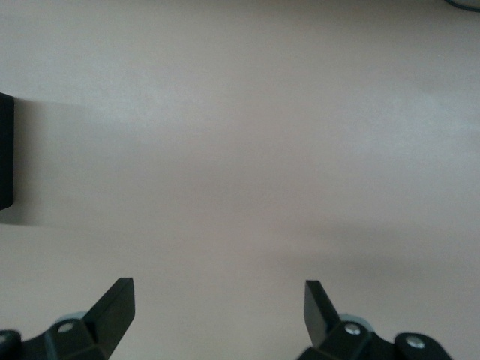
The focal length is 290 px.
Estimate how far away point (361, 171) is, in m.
0.58
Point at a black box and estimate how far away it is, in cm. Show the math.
Position in the image: (5, 100)
Edges: (7, 95), (7, 207)
Apparent size = 207 - 95 = 112 px
Real size ≈ 21.7 cm
Depth = focal length × real size / apparent size = 290 × 21.7 / 112 = 56.2 cm
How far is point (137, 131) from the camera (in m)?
0.58
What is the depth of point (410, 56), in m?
0.56
